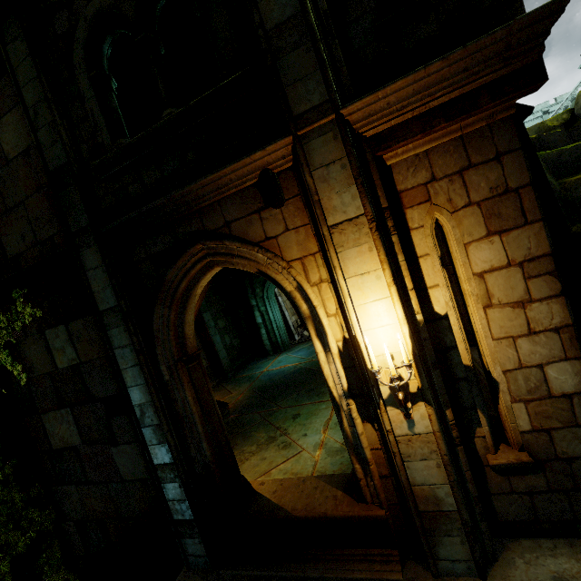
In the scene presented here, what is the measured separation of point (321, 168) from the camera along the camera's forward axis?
10.7 feet

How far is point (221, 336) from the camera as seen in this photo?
16219 millimetres

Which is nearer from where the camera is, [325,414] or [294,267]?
[294,267]

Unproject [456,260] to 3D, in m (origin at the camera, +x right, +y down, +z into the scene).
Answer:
(1.95, -0.36, 3.41)

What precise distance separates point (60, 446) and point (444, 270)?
7.47 metres

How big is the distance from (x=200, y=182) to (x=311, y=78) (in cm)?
177

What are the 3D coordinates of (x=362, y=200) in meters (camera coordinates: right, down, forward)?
(0.79, -0.98, 3.16)

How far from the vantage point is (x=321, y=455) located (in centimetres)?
623

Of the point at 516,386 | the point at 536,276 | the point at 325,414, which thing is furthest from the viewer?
the point at 325,414

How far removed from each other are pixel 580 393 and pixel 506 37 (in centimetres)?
370

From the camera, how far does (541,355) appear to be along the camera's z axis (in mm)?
3254

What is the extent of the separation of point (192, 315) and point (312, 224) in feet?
8.16

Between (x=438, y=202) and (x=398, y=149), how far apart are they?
2.52 feet

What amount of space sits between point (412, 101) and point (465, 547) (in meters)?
5.04

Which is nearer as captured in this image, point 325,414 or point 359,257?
point 359,257

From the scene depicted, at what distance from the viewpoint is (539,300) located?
3188 mm

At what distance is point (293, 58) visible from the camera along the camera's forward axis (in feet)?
10.5

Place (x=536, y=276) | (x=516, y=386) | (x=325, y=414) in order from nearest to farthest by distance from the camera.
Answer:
(x=536, y=276)
(x=516, y=386)
(x=325, y=414)

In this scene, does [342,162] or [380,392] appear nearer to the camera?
[342,162]

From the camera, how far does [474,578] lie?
3383mm

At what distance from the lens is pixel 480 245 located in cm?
329

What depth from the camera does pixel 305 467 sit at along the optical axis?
6.01 m

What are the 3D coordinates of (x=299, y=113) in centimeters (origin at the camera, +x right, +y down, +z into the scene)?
(10, -200, 327)
